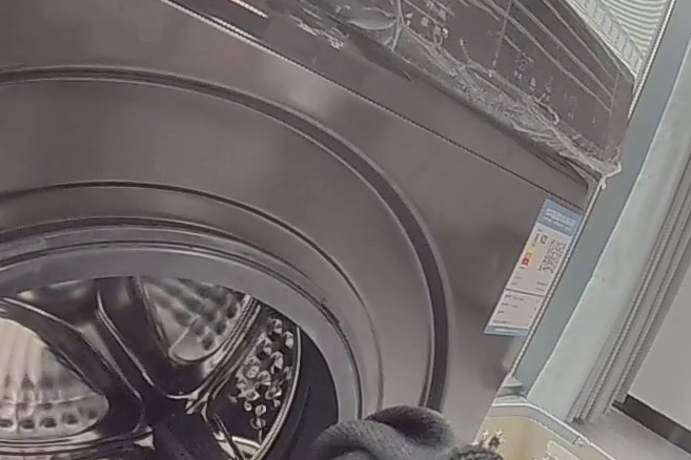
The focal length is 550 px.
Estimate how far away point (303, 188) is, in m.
0.267
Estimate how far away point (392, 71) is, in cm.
26.6
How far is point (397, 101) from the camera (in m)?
0.274
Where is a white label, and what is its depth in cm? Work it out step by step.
Position in the image: (548, 245)
Opposite edges: (505, 336), (567, 207)
Size in pixels = √((567 - 505)² + (336 - 207)²) = 143 px
Actual size ≈ 11.1 cm
Depth = focal length × actual size / size in pixels = 550 × 11.1 / 143 = 42.7 cm
